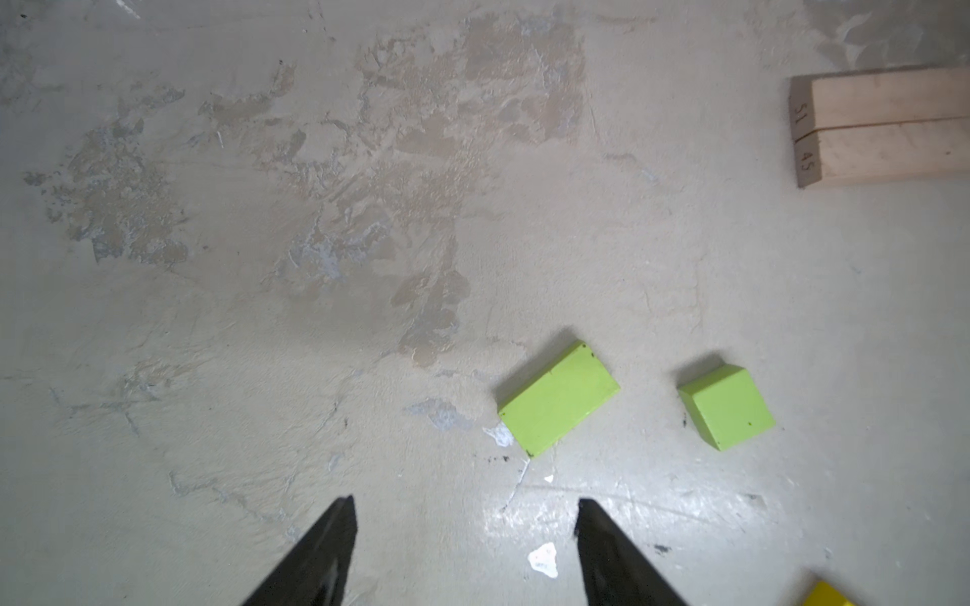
Input: Give the depth of the lime-green block at pixel (574,386) relative to the camera. In cm, please. A rough figure will do.
Output: Approx. 18cm
Input: With the gripper opened to 8cm, will the lime-green block at pixel (574,386) fit between the fingers? Reply YES or NO.
Output: YES
Input: Tell me how long the lime-green block at pixel (574,386) is, end to end. In cm, please. A rough figure will do.
Output: Approx. 6cm
